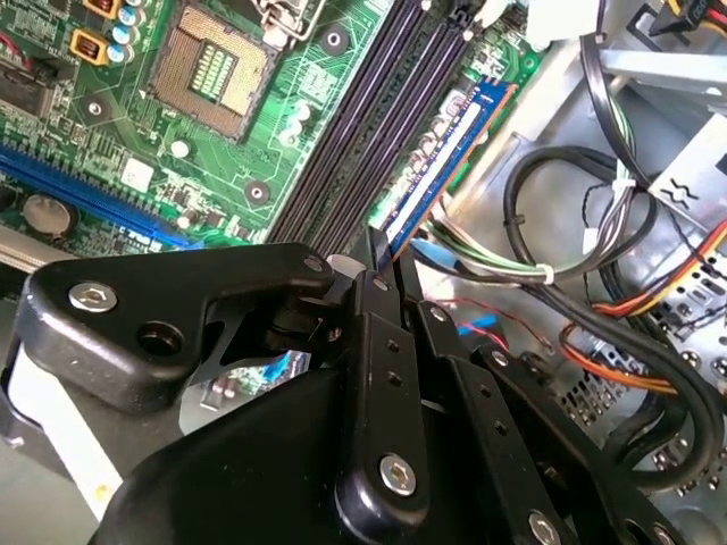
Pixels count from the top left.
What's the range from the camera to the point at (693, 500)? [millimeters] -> 205
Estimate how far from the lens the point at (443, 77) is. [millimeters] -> 187
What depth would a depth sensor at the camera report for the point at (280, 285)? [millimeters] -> 97
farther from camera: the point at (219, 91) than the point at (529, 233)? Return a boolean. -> false
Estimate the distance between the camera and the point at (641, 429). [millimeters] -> 214
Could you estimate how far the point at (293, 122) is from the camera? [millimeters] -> 193
